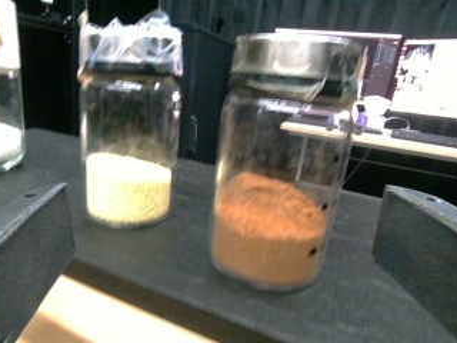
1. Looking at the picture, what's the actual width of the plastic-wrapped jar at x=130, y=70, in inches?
Close to 2.2 inches.
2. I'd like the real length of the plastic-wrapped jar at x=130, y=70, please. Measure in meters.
close to 0.107 meters
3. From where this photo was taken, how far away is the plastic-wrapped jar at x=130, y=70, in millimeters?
Depth: 157 millimeters.
